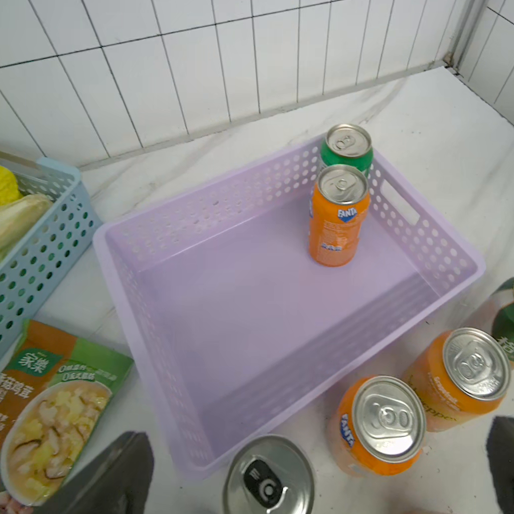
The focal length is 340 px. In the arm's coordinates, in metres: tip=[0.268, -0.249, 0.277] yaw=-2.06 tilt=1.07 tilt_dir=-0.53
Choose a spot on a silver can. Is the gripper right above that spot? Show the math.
Silver can: pixel (268, 485)
Going straight down, the gripper lands at: (284, 470)
Gap right in the image ≈ -0.009 m
Gap up in the image ≈ -0.007 m
Image right, in the arm's axes = (cos(yaw), sin(yaw)) = (cos(-2.06), sin(-2.06)) = (-0.470, -0.883)
Image up, in the arm's axes = (-sin(yaw), cos(yaw)) = (0.883, -0.470)
Move = gap right * image right + gap up * image up = -0.009 * (-0.470, -0.883) + (-0.007) * (0.883, -0.470) = (-0.002, 0.011) m
New position = tip + move = (0.268, -0.249) + (-0.002, 0.011) = (0.266, -0.238) m
Distance to move = sqrt((-0.002)^2 + 0.011^2) = 0.011 m
Lined up (within 0.02 m)? 0.011 < 0.02, so yes
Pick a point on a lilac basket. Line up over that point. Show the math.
Lilac basket: pixel (427, 240)
Going straight down, the gripper lands at: (284, 470)
Gap right in the image ≈ 0.167 m
Gap up in the image ≈ 0.221 m
Image right, in the arm's axes = (cos(yaw), sin(yaw)) = (cos(-2.06), sin(-2.06)) = (-0.470, -0.883)
Image up, in the arm's axes = (-sin(yaw), cos(yaw)) = (0.883, -0.470)
Move = gap right * image right + gap up * image up = 0.167 * (-0.470, -0.883) + 0.221 * (0.883, -0.470) = (0.117, -0.251) m
New position = tip + move = (0.268, -0.249) + (0.117, -0.251) = (0.385, -0.500) m
Distance to move = sqrt(0.117^2 + (-0.251)^2) = 0.277 m
Already lined up (within 0.02 m)? 0.277 >= 0.02, so no
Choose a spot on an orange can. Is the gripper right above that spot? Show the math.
Orange can: pixel (338, 219)
Going straight down, the gripper lands at: (284, 470)
Gap right in the image ≈ 0.053 m
Gap up in the image ≈ 0.213 m
Image right, in the arm's axes = (cos(yaw), sin(yaw)) = (cos(-2.06), sin(-2.06)) = (-0.470, -0.883)
Image up, in the arm's axes = (-sin(yaw), cos(yaw)) = (0.883, -0.470)
Move = gap right * image right + gap up * image up = 0.053 * (-0.470, -0.883) + 0.213 * (0.883, -0.470) = (0.163, -0.147) m
New position = tip + move = (0.268, -0.249) + (0.163, -0.147) = (0.431, -0.396) m
Distance to move = sqrt(0.163^2 + (-0.147)^2) = 0.219 m
Lined up (within 0.02 m)? 0.219 >= 0.02, so no
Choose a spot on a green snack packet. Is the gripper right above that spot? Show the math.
Green snack packet: pixel (36, 412)
Going straight down, the gripper lands at: (284, 470)
Gap right in the image ≈ -0.233 m
Gap up in the image ≈ 0.051 m
Image right, in the arm's axes = (cos(yaw), sin(yaw)) = (cos(-2.06), sin(-2.06)) = (-0.470, -0.883)
Image up, in the arm's axes = (-sin(yaw), cos(yaw)) = (0.883, -0.470)
Move = gap right * image right + gap up * image up = -0.233 * (-0.470, -0.883) + 0.051 * (0.883, -0.470) = (0.155, 0.182) m
New position = tip + move = (0.268, -0.249) + (0.155, 0.182) = (0.423, -0.067) m
Distance to move = sqrt(0.155^2 + 0.182^2) = 0.239 m
Lined up (within 0.02 m)? 0.239 >= 0.02, so no
